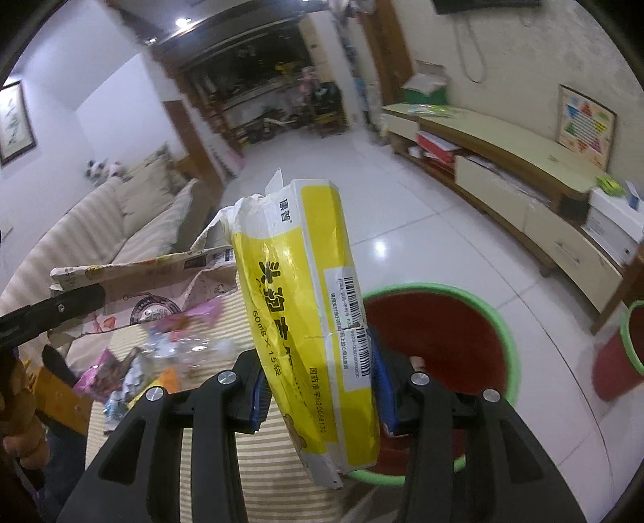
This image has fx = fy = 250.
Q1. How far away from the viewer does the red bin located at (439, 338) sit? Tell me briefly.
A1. The distance between the lens and the red bin located at (439, 338) is 0.326 m.

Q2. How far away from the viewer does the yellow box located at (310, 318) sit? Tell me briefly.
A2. The distance between the lens and the yellow box located at (310, 318) is 0.084 m.

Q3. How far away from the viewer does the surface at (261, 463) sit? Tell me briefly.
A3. The distance between the lens and the surface at (261, 463) is 0.214 m.

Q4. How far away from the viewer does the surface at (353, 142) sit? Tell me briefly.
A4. The distance between the lens and the surface at (353, 142) is 2.293 m.

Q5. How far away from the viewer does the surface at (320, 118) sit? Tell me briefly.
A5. The distance between the lens and the surface at (320, 118) is 2.539 m.

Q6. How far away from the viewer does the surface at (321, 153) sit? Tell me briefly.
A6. The distance between the lens and the surface at (321, 153) is 2.279 m.

